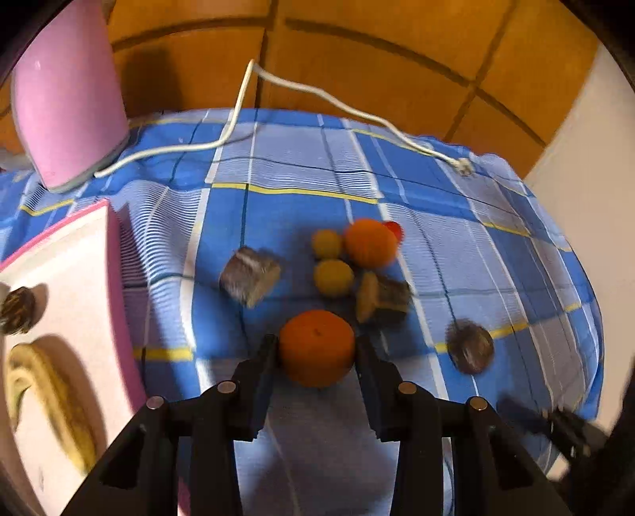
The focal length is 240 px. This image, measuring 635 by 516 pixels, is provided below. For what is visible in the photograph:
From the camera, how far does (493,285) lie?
0.222 m

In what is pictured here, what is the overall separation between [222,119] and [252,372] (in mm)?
335

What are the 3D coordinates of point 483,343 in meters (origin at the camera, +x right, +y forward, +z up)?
(0.130, 0.152, -0.052)

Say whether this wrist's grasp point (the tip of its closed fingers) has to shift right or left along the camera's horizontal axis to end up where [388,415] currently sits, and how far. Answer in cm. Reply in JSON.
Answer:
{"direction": "right", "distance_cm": 2.4}

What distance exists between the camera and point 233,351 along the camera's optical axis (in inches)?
4.55

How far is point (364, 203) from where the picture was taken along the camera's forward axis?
23.4 centimetres

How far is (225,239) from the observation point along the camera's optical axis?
174mm

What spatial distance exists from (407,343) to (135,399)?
0.175m

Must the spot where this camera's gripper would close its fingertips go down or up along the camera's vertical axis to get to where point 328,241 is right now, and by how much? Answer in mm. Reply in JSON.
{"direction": "up", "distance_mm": 60}

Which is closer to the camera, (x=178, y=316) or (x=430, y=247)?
(x=178, y=316)

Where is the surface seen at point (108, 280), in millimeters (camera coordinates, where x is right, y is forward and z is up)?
(-122, 105, -2)

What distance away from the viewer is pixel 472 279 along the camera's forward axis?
0.217 meters

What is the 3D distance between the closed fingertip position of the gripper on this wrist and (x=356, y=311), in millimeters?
45

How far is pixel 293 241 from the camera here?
188 mm

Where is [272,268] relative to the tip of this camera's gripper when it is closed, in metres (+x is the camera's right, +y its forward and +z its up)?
(-0.025, 0.010, 0.040)

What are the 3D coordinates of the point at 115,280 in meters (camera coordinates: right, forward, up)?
(-0.127, 0.116, -0.002)

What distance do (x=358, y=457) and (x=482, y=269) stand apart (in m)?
0.234

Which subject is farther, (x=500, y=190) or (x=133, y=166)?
(x=500, y=190)

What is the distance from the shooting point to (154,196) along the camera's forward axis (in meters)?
0.164

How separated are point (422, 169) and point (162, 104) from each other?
43.3 centimetres

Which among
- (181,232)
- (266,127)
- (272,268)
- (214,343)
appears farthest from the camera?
(266,127)

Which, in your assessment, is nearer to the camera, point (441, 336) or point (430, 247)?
point (441, 336)

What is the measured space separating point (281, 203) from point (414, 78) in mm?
361

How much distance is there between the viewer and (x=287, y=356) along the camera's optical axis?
4.28 inches

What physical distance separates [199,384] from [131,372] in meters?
0.040

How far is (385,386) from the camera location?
8.0 centimetres

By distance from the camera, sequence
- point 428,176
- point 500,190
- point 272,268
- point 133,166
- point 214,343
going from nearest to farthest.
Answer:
point 214,343 < point 272,268 < point 133,166 < point 428,176 < point 500,190
